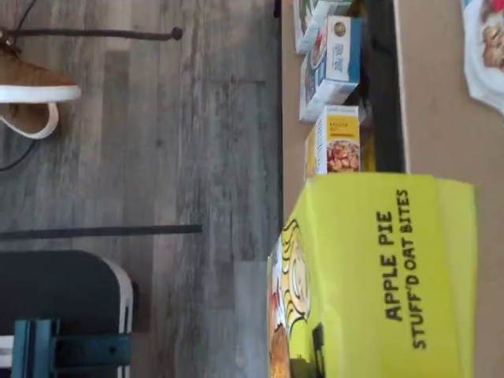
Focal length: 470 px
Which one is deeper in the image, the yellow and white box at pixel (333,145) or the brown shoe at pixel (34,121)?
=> It would be the brown shoe.
